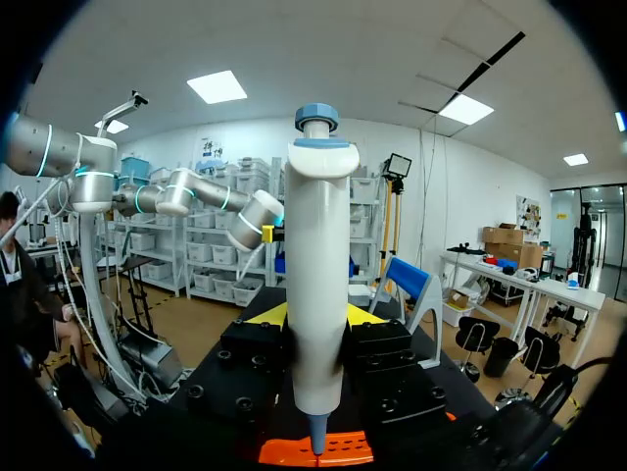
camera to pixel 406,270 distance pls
551 millimetres.
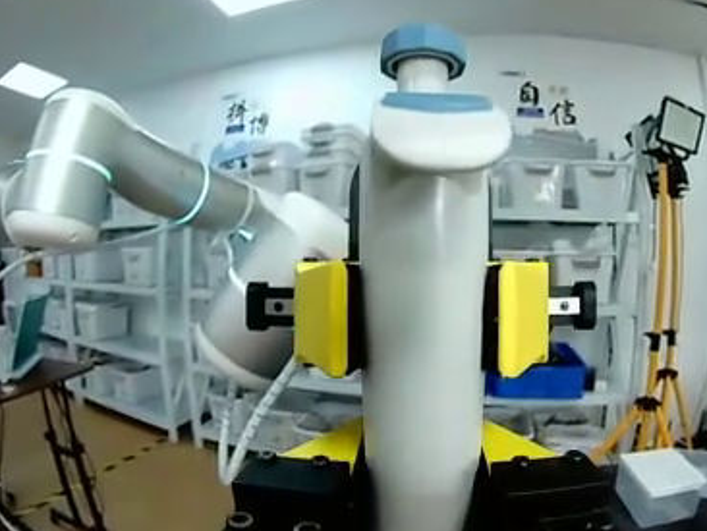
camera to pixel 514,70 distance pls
2171 millimetres.
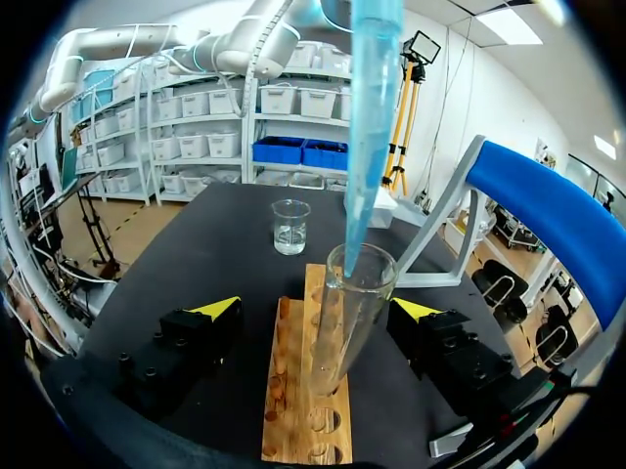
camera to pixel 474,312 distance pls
273 millimetres.
